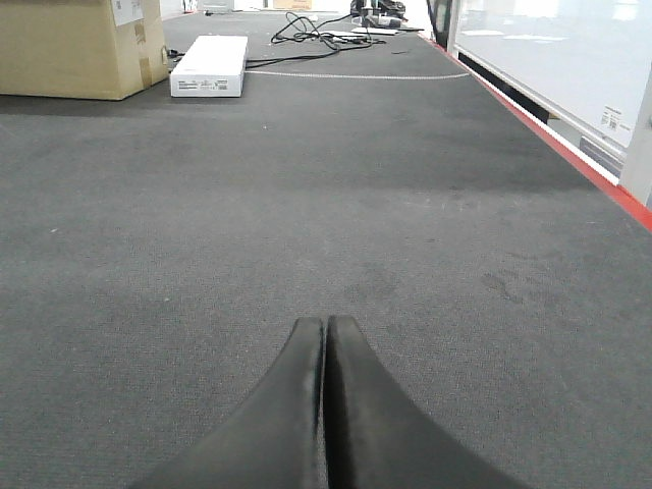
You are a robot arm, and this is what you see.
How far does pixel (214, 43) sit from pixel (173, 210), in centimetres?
93.5 cm
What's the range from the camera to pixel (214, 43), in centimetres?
136.1 cm
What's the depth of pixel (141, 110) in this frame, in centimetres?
94.2 cm
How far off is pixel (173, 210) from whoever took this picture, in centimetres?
56.6 cm
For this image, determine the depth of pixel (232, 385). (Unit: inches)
13.0 in
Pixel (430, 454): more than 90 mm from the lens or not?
no
